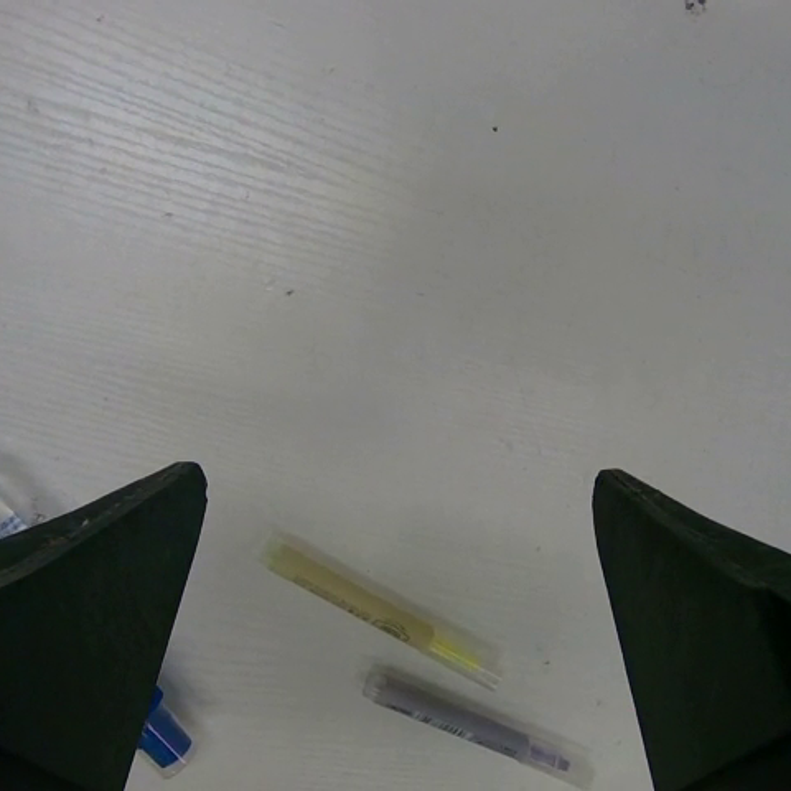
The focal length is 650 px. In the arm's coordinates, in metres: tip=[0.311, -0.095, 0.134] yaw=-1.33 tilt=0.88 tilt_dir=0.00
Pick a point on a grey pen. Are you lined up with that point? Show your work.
Grey pen: pixel (475, 725)
Going straight down, the gripper lands at: (325, 436)
Error right in the picture ≈ 0.066 m
Error up in the picture ≈ -0.131 m
Picture right, in the arm's axes = (cos(yaw), sin(yaw)) = (cos(-1.33), sin(-1.33)) = (0.238, -0.971)
Picture up, in the arm's axes = (-sin(yaw), cos(yaw)) = (0.971, 0.238)
Move = error right × picture right + error up × picture up = 0.066 × (0.238, -0.971) + (-0.131) × (0.971, 0.238) = (-0.111, -0.095) m
Target = tip + move = (0.311, -0.095) + (-0.111, -0.095) = (0.200, -0.190) m
Length of the move = √((-0.111)² + (-0.095)²) = 0.146 m
Lined up (within 0.02 m)? 0.146 ≥ 0.02, so no
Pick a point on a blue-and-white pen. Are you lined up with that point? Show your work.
Blue-and-white pen: pixel (163, 735)
Going straight down, the gripper lands at: (325, 436)
Error right in the picture ≈ -0.063 m
Error up in the picture ≈ -0.111 m
Picture right, in the arm's axes = (cos(yaw), sin(yaw)) = (cos(-1.33), sin(-1.33)) = (0.238, -0.971)
Picture up, in the arm's axes = (-sin(yaw), cos(yaw)) = (0.971, 0.238)
Move = error right × picture right + error up × picture up = -0.063 × (0.238, -0.971) + (-0.111) × (0.971, 0.238) = (-0.123, 0.035) m
Target = tip + move = (0.311, -0.095) + (-0.123, 0.035) = (0.188, -0.060) m
Length of the move = √((-0.123)² + 0.035²) = 0.128 m
Lined up (within 0.02 m)? 0.128 ≥ 0.02, so no
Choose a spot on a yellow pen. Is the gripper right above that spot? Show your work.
Yellow pen: pixel (378, 612)
Going straight down, the gripper lands at: (325, 436)
Error right in the picture ≈ 0.021 m
Error up in the picture ≈ -0.076 m
Picture right, in the arm's axes = (cos(yaw), sin(yaw)) = (cos(-1.33), sin(-1.33)) = (0.238, -0.971)
Picture up, in the arm's axes = (-sin(yaw), cos(yaw)) = (0.971, 0.238)
Move = error right × picture right + error up × picture up = 0.021 × (0.238, -0.971) + (-0.076) × (0.971, 0.238) = (-0.069, -0.038) m
Target = tip + move = (0.311, -0.095) + (-0.069, -0.038) = (0.242, -0.133) m
Length of the move = √((-0.069)² + (-0.038)²) = 0.079 m
Lined up (within 0.02 m)? 0.079 ≥ 0.02, so no
